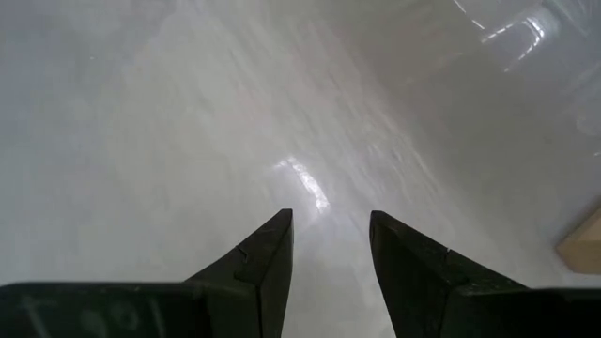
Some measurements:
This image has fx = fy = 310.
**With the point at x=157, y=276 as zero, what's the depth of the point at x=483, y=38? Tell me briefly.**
It's 9.0 cm deeper.

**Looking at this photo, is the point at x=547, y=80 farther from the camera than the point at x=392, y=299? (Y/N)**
Y.

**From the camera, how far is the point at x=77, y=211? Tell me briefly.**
About 18.1 cm.

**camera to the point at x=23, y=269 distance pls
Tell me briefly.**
17.0 cm or so.

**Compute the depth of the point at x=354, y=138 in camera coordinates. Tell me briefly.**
I'd estimate 21.9 cm.

